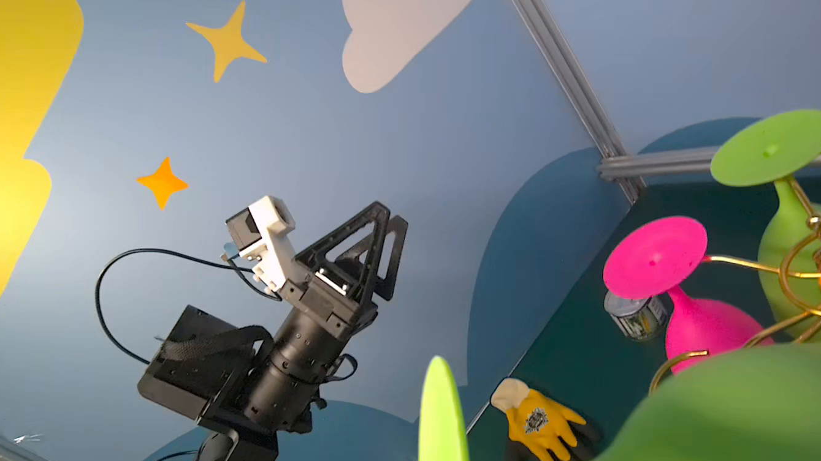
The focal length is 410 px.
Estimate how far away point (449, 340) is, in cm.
81.2
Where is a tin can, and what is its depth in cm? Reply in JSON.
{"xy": [638, 314], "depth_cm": 62.5}
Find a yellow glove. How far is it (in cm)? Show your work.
Location: (540, 430)
Opposite edges: (521, 443), (548, 398)
Apparent size = √((548 − 521)² + (443 − 398)²) = 52 px
Real size ≈ 7.9 cm
Depth = focal length × real size / apparent size = 410 × 7.9 / 52 = 62.3 cm
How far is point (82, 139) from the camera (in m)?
0.536
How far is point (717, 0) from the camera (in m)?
0.561
